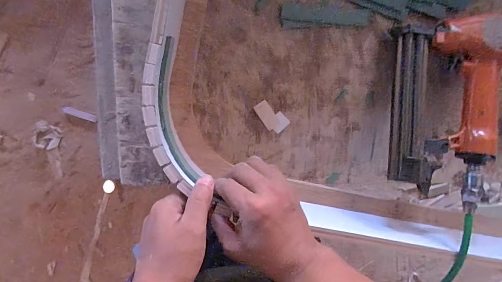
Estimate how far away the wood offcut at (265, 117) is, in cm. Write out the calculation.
Edges: (258, 103), (276, 127)
Physical span ~ 4.3 cm
Span in pixels = sqrt((276 - 258)**2 + (127 - 103)**2) = 30 px
Focal length ~ 300 px
Depth = focal length * physical span / span in pixels = 300 * 4.3 / 30 = 43.0 cm
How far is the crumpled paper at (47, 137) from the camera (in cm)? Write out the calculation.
Edges: (32, 137), (62, 137)
Physical span ~ 12.4 cm
Span in pixels = 62 - 32 = 30 px
Depth = focal length * physical span / span in pixels = 300 * 12.4 / 30 = 124.0 cm
